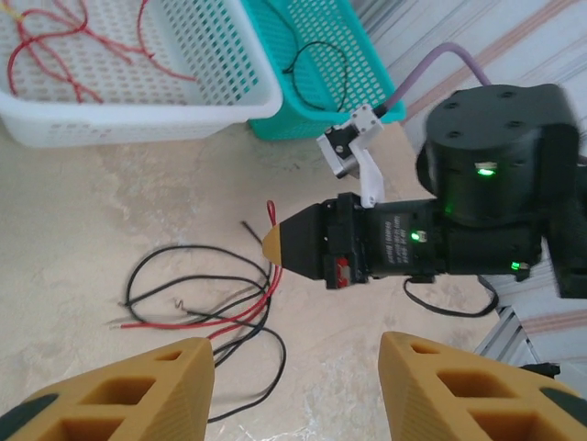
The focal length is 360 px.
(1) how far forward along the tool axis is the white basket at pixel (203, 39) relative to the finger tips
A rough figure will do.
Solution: approx. 40cm
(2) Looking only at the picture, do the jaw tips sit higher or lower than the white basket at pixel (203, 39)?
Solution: lower
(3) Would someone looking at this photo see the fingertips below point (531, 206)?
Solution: yes
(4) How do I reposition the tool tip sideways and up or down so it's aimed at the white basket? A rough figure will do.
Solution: left by 11cm / up by 8cm
